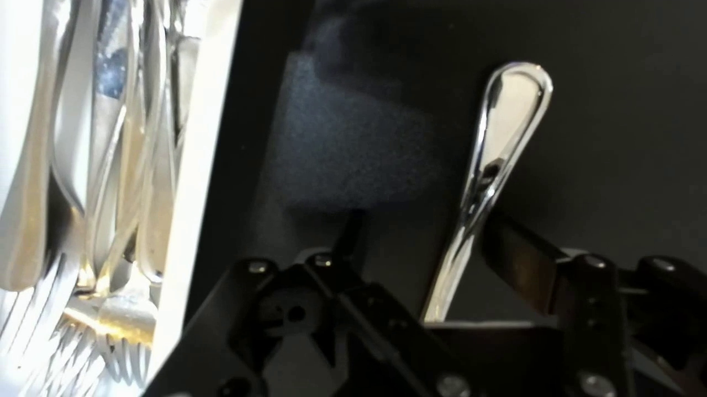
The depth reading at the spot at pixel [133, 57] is 14 cm.
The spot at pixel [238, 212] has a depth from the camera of 17 cm.
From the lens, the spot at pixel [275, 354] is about 12 cm away.
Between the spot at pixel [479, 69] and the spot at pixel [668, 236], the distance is 10 cm.
